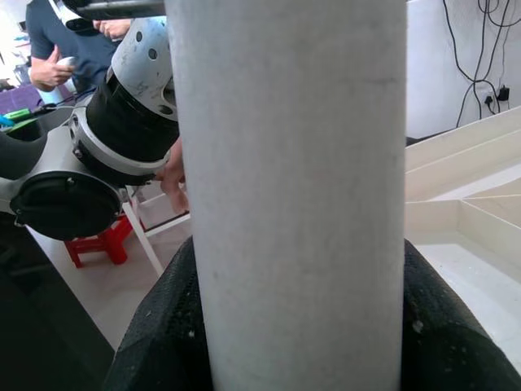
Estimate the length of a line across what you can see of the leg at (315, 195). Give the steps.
Physical size ≈ 4.0 cm
Opposite edges: (189, 195), (403, 195)
Size in the image = 403 − 189 = 214 px
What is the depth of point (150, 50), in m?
0.18
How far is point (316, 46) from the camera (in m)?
0.05
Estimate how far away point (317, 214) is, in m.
0.06
